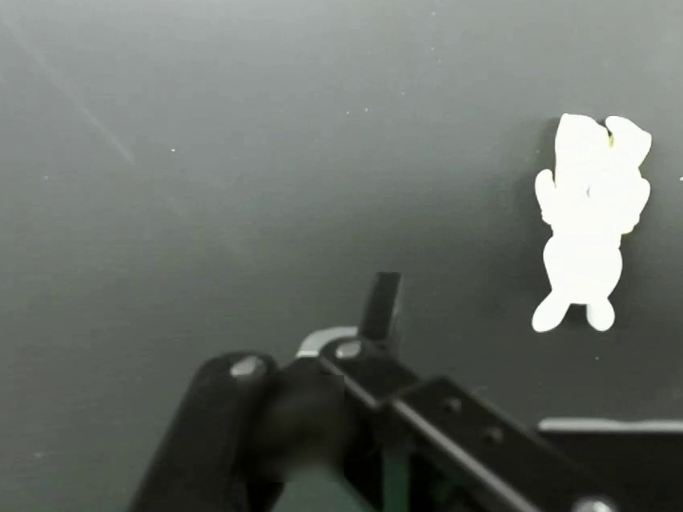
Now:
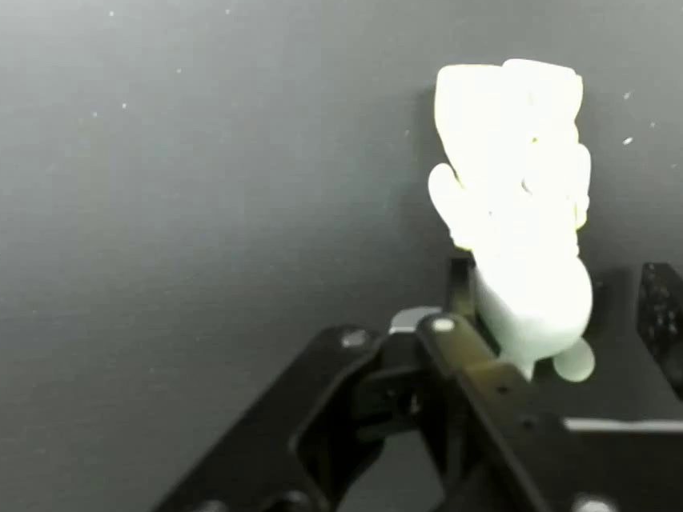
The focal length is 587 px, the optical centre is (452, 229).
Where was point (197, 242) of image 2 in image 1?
[389, 193]
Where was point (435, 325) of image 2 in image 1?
on the gripper
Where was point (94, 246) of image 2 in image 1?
[326, 184]
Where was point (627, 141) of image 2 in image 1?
[682, 178]
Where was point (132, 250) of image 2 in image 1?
[348, 191]
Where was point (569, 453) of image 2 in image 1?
on the gripper
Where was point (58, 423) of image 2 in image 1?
[282, 288]
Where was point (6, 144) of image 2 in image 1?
[287, 113]
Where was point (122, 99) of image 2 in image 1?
[362, 97]
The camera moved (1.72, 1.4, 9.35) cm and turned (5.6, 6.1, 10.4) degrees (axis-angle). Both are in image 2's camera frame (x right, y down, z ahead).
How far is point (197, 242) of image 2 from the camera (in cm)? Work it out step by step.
Same point in image 1: (389, 193)
Lens distortion: small
Corrected for the turn = (389, 193) rotated by (-5.6, -6.1, -10.4) degrees = (325, 268)
Disparity in x = 325 - 197 = 128 px
Pixels from centre = 325 - 452 = -127 px
Depth = (focal length * move right - pixels from centre * move ahead) / disparity = (587 * 1.72 - (-127) * 9.35) / 128 = (1009.64 - (-1187.45)) / 128 = 2197.09 / 128 = 17.2 cm
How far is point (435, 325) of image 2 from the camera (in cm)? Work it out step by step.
Same point in image 1: it moves with the camera, so can't triangulate
Estimated depth: about 12.5 cm
